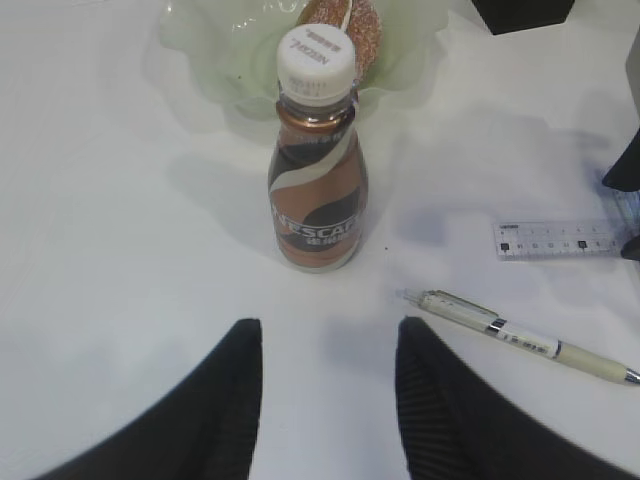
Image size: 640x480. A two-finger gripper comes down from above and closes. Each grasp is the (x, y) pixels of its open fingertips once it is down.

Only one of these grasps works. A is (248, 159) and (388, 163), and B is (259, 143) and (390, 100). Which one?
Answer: B

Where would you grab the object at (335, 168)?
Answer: [[250, 119], [384, 117]]

